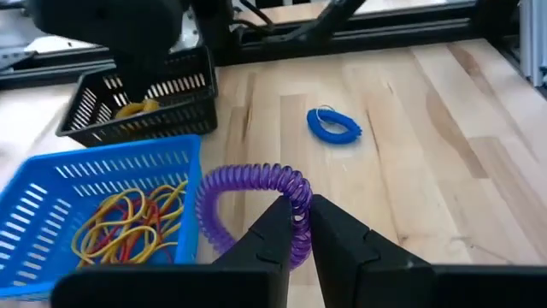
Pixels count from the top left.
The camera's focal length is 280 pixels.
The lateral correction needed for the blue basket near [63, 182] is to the left.
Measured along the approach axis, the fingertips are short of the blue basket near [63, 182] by one hundred twenty-five millimetres.
